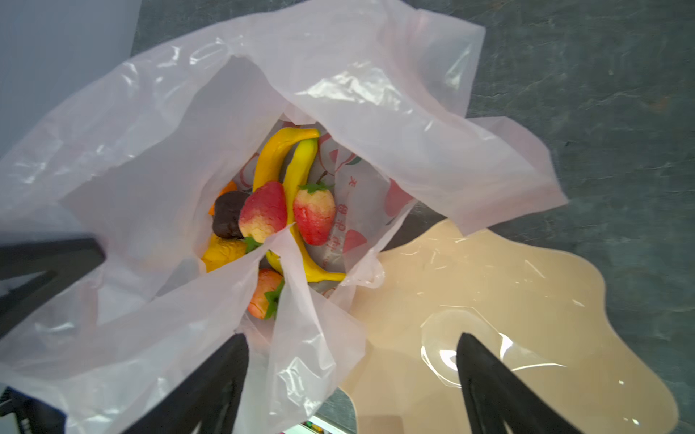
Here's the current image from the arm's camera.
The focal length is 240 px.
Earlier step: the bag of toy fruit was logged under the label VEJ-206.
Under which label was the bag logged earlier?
VEJ-206
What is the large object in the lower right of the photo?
It is a glossy beige dish with a wavy edge.
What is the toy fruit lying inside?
The toy fruit is inside a whitish, translucent plastic bag.
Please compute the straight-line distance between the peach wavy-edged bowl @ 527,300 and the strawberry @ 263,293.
0.274 m.
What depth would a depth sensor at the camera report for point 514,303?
0.237 m.
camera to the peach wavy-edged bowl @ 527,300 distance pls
0.229 m.
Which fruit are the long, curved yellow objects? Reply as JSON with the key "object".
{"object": "banana"}
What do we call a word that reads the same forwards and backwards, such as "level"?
It is called a palindrome.
